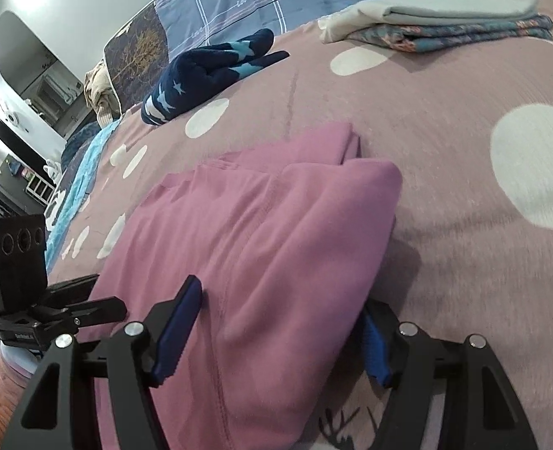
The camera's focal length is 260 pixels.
Question: Give me the depth of the surface at [394, 57]. Use inches.
Answer: 6.1 inches

Question: Give the 3D distance separating the surface at [405, 55] and the surface at [394, 57]. Use inches.
Answer: 0.4 inches

Question: From the camera, how far is the surface at [434, 248] in inches?
Answer: 3.4 inches

